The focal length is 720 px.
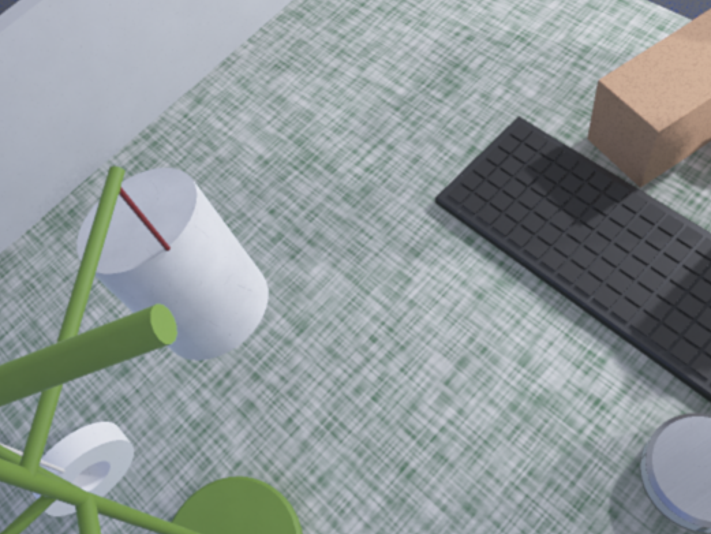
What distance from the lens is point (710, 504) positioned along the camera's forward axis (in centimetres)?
53.9

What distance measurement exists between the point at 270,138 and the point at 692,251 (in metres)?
0.45

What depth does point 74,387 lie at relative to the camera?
0.71 m

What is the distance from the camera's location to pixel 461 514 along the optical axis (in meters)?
0.60

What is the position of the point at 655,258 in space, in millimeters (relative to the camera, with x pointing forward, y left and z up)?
(653, -270, 8)

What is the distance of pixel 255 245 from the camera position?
746 millimetres

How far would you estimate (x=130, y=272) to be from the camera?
0.46 metres

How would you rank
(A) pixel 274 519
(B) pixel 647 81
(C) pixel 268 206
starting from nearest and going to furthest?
1. (A) pixel 274 519
2. (B) pixel 647 81
3. (C) pixel 268 206

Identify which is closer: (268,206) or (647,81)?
(647,81)

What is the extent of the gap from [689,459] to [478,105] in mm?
409

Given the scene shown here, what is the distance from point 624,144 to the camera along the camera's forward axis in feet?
2.24

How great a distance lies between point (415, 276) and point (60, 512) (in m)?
0.36

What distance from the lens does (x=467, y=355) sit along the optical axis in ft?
2.15

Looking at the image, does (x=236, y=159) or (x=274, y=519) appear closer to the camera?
(x=274, y=519)

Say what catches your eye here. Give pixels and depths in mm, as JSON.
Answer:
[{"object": "can", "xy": [703, 473], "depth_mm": 549}, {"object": "mug", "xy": [183, 273], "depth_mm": 479}]

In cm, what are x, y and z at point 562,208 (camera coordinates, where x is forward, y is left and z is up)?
(69.1, -19.8, 5.6)

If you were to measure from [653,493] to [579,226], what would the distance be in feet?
0.79

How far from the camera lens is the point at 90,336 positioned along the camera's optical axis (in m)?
0.22
